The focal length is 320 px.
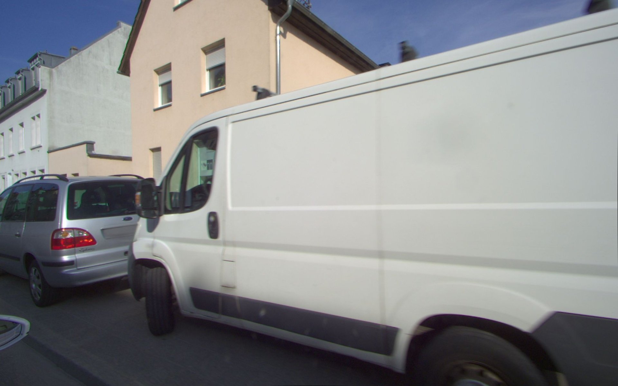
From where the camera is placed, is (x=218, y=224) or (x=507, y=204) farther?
(x=218, y=224)

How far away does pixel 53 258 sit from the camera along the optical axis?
3.90 meters

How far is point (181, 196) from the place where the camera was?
3.01 m

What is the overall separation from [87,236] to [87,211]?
321 mm

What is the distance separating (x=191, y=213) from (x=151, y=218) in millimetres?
455

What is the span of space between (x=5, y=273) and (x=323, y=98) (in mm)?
7372

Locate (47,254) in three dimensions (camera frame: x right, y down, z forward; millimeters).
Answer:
(-3304, 682, 3992)

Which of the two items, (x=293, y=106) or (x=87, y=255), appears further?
(x=87, y=255)

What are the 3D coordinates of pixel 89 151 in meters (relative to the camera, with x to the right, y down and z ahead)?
(-10.57, -2.17, 15.20)

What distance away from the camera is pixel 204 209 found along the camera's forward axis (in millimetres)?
2722

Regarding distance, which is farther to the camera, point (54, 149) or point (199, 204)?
point (54, 149)

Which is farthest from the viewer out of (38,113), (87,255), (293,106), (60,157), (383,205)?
(38,113)

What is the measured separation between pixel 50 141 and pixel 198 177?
21443mm

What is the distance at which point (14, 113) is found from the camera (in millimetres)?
22918

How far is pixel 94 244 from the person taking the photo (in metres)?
4.39

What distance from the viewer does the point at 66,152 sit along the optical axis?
16.9 m

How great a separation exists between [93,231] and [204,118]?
101 inches

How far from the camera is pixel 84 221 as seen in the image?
4084 mm

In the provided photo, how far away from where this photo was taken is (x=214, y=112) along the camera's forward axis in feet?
8.86

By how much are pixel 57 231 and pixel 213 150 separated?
9.29 ft

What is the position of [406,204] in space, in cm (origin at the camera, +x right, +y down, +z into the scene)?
(56, 3, 181)

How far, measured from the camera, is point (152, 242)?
10.5 feet

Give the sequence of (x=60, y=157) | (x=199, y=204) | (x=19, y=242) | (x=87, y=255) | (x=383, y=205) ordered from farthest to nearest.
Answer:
(x=60, y=157)
(x=19, y=242)
(x=87, y=255)
(x=199, y=204)
(x=383, y=205)
